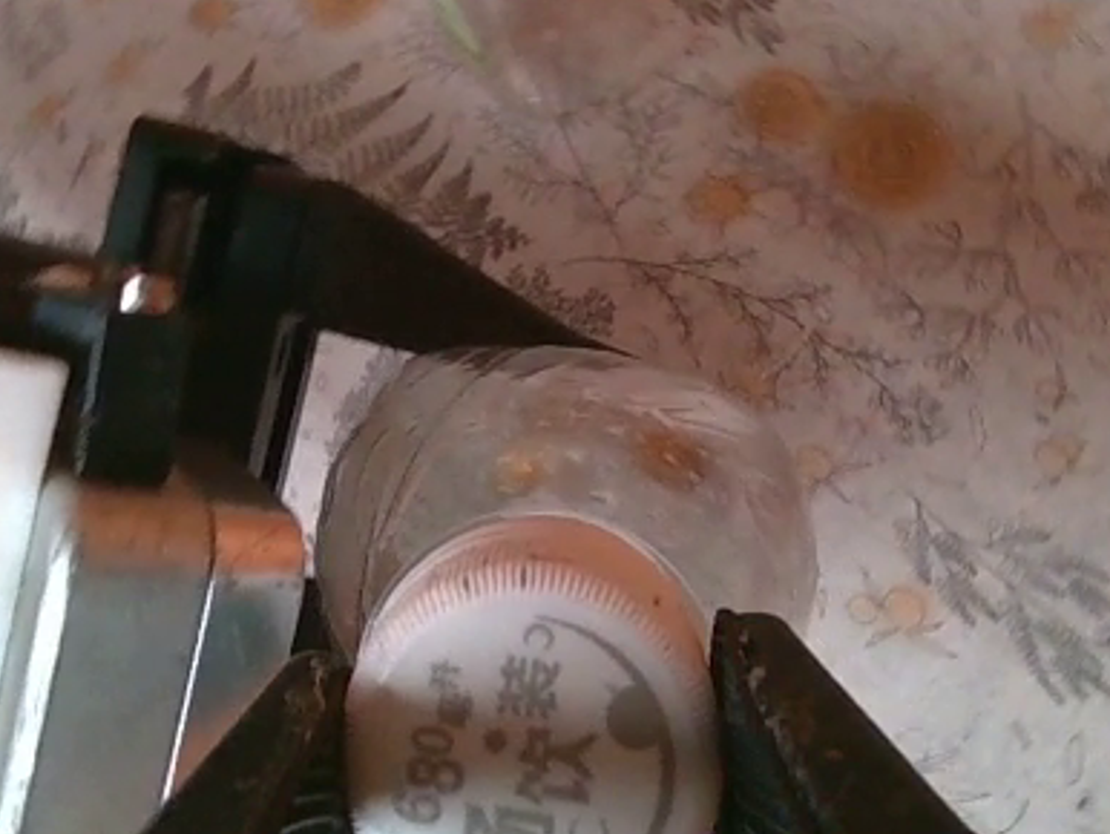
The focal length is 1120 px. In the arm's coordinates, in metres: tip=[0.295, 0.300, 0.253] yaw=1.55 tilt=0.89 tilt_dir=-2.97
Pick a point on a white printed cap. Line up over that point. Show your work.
White printed cap: pixel (513, 717)
Going straight down, the gripper lands at: (720, 750)
Error right in the image ≈ 0.002 m
Error up in the image ≈ -0.004 m
Image right, in the arm's axes = (cos(yaw), sin(yaw)) = (cos(1.55), sin(1.55)) = (0.021, 1.000)
Image up, in the arm's axes = (-sin(yaw), cos(yaw)) = (-1.000, 0.021)
Move = error right * image right + error up * image up = 0.002 * (0.021, 1.000) + (-0.004) * (-1.000, 0.021) = (0.004, 0.002) m
Goal = tip + move = (0.295, 0.300) + (0.004, 0.002) = (0.299, 0.302) m
Distance to move = sqrt(0.004^2 + 0.002^2) = 0.004 m
Lined up before moving (within 0.02 m)? 0.004 < 0.02, so yes
